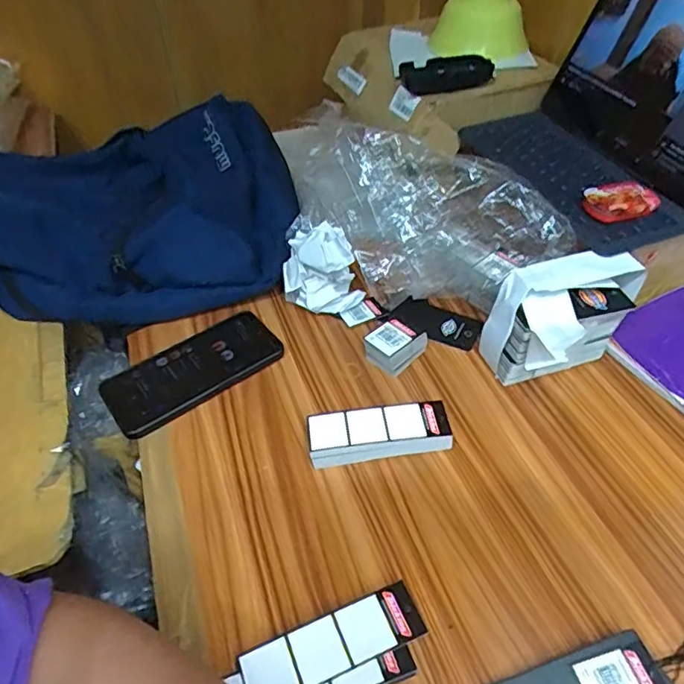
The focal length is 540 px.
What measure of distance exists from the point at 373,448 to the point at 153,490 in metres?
0.197

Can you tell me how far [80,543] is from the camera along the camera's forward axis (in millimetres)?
571

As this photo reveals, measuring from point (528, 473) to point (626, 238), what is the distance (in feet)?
0.788

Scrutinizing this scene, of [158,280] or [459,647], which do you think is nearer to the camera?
[459,647]

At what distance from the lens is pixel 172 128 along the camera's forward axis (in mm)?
713

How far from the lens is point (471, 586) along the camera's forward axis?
1.320ft

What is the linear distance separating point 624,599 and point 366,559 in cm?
18.5

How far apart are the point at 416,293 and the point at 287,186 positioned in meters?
0.318

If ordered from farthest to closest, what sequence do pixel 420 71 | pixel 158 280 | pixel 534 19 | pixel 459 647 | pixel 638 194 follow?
1. pixel 534 19
2. pixel 420 71
3. pixel 158 280
4. pixel 638 194
5. pixel 459 647

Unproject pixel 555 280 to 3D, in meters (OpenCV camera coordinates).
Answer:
(0.188, -0.054, 0.479)

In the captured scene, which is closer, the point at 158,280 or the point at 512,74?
the point at 158,280

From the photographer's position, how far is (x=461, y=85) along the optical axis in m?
0.666

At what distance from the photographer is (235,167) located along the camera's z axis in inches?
27.48

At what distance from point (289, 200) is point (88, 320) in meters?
0.320

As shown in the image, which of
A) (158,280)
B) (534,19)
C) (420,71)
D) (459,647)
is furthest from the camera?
(534,19)

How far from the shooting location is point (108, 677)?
269 mm

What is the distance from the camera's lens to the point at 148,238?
57.7 cm

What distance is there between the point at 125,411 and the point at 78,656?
10.02 inches

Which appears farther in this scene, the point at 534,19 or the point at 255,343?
the point at 534,19

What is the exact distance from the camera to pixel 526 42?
756 millimetres

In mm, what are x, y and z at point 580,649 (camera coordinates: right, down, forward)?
(157, 202, 357)

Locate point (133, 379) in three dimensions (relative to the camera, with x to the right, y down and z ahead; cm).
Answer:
(-20.5, 3.7, 53.3)

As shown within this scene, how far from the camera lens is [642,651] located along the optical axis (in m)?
0.347
